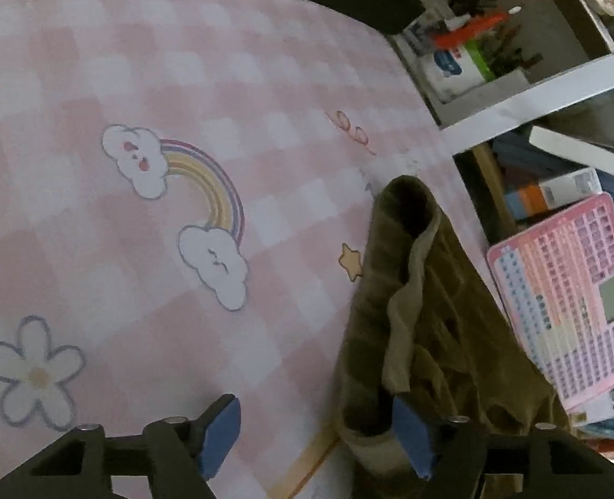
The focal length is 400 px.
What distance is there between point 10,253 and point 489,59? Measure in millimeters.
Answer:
Approximately 713 mm.
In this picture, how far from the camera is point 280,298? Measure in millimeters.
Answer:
Approximately 200 mm.
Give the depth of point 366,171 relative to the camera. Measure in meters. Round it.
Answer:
Approximately 0.31 m.
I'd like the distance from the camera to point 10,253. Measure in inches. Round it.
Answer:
Approximately 4 in.
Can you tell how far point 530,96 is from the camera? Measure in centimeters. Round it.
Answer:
Approximately 43 cm.
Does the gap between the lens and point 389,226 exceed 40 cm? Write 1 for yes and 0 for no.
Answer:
0
